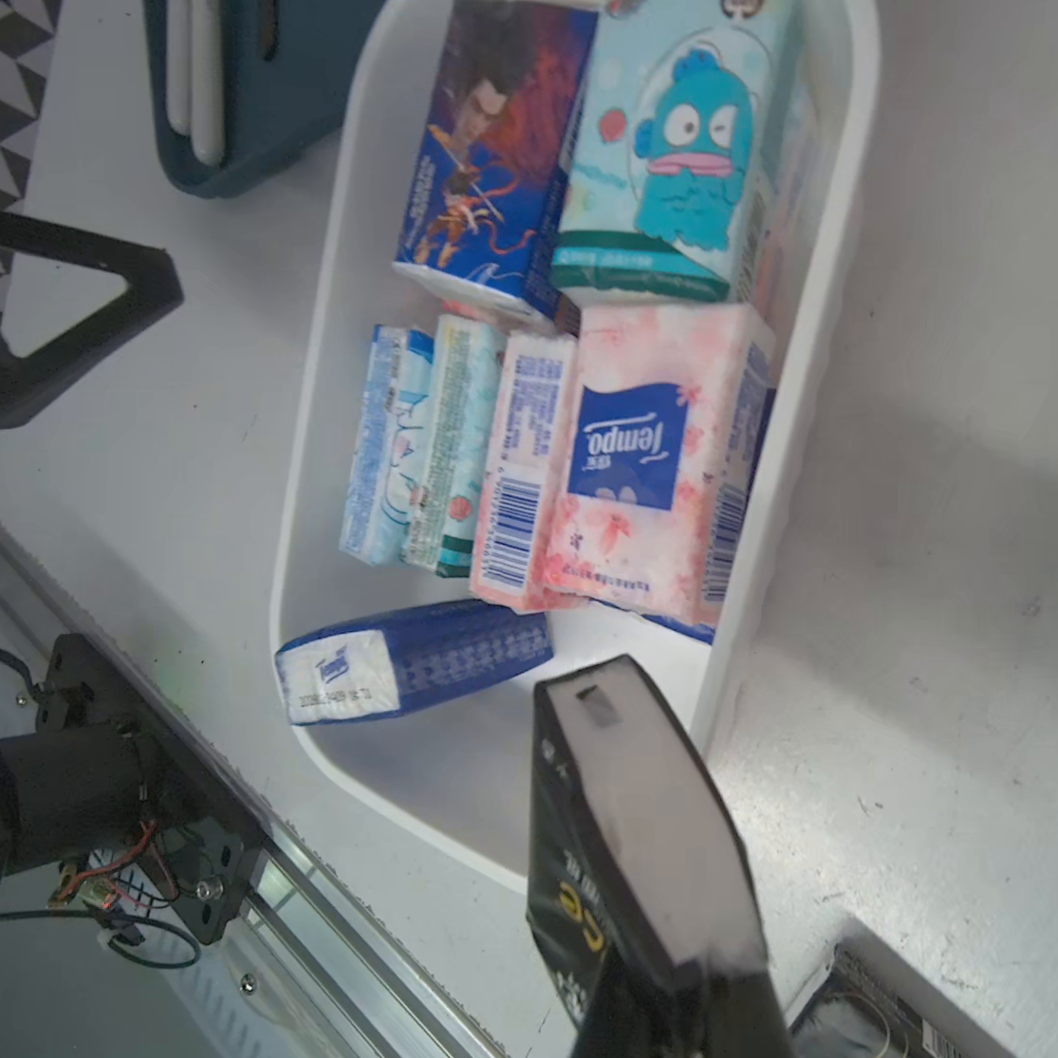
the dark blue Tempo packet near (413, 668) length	90 mm
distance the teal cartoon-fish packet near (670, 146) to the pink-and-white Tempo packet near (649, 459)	71 mm
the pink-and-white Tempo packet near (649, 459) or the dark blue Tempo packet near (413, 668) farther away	The dark blue Tempo packet
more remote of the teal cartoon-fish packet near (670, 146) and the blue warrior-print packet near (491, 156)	The blue warrior-print packet
